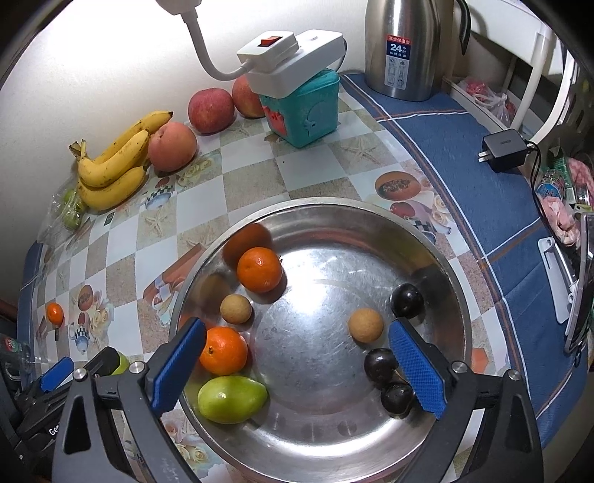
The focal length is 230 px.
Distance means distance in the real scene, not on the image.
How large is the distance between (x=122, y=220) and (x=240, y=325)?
0.243 m

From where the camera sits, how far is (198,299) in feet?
0.578

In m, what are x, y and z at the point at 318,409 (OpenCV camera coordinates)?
(0.018, 0.123, 0.151)

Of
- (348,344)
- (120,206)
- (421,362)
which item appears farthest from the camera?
(120,206)

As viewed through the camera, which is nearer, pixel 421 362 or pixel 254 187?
pixel 421 362

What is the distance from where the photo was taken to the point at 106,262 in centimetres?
23.6

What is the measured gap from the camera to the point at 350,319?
16.0 centimetres

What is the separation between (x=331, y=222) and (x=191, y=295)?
0.132 m

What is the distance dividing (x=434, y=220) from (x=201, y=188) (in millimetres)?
263

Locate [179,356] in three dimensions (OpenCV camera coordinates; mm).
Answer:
(-47, 41, 77)

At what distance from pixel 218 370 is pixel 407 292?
15.2 cm

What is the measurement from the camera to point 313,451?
0.133 m

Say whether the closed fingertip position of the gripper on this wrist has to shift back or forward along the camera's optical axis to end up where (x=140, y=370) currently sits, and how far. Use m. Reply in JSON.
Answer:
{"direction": "back", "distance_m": 0.067}

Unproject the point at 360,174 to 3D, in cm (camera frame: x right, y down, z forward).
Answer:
(6.9, -8.8, 22.8)

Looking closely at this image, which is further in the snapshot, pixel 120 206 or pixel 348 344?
pixel 120 206

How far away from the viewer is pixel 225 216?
23.0 cm

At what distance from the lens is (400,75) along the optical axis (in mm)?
245

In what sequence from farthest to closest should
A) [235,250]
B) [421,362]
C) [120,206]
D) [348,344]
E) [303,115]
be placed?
[120,206] > [303,115] > [235,250] > [348,344] > [421,362]

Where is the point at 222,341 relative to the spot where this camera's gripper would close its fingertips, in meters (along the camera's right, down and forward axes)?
(-0.055, 0.026, 0.023)

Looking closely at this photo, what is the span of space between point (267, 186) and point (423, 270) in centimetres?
17.5

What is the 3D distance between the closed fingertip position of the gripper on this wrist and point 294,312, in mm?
56

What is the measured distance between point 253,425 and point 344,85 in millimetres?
485

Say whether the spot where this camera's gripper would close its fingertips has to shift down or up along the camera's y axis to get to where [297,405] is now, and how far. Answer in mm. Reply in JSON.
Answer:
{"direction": "down", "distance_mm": 84}

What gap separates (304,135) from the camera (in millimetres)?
238

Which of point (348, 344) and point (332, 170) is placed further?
point (332, 170)

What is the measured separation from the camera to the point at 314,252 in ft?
0.651

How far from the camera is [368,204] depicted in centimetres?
17.5
